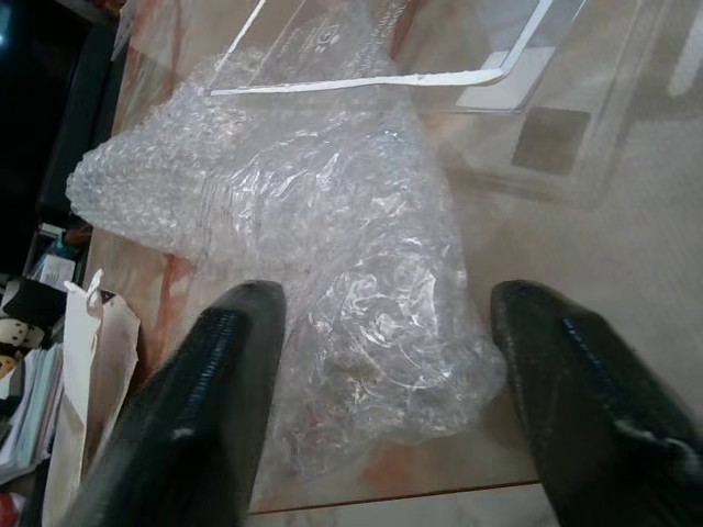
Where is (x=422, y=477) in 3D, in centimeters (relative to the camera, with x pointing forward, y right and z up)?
(10.1, 1.5, -4.9)

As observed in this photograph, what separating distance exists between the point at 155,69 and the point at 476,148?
41.2 centimetres

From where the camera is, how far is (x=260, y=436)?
0.251 ft

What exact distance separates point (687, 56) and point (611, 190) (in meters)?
0.033

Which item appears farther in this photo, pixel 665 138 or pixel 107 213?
pixel 107 213

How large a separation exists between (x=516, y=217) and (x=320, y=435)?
72 mm

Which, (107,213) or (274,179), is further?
(107,213)

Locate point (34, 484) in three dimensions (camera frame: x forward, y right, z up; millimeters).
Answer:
(816, -582, -408)

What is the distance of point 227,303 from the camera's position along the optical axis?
7.9cm

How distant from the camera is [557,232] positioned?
0.351 feet

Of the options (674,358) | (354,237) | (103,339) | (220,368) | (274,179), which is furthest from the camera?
(103,339)

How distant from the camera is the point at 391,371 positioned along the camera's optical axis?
0.300ft

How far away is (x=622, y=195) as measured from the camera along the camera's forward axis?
100mm

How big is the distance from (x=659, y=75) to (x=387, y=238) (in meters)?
0.072

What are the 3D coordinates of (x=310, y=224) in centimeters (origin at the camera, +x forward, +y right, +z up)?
(12.0, -1.2, 1.0)

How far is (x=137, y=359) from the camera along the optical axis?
0.256m

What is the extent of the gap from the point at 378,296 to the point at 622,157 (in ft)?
0.212

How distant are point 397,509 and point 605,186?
0.090m

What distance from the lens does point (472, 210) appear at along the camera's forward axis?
0.390 ft

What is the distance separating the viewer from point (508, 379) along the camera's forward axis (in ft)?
0.301

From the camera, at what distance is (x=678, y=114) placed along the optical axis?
0.097 metres

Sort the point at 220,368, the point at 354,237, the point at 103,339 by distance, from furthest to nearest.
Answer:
the point at 103,339 > the point at 354,237 > the point at 220,368

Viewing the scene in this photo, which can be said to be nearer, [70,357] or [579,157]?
[579,157]
